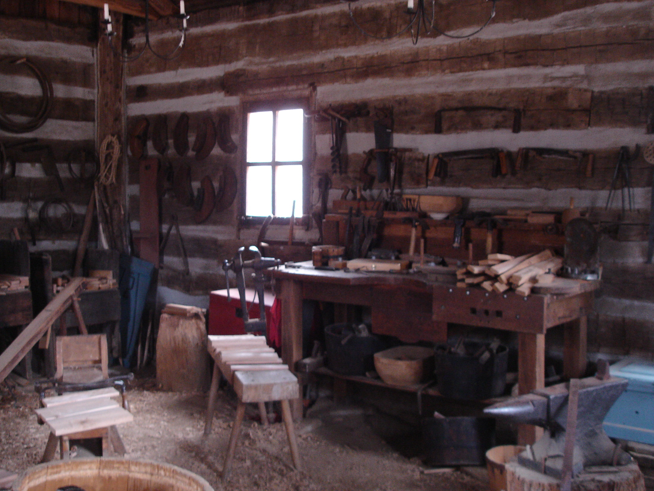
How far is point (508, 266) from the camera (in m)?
3.744
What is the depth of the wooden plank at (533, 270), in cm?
378.5
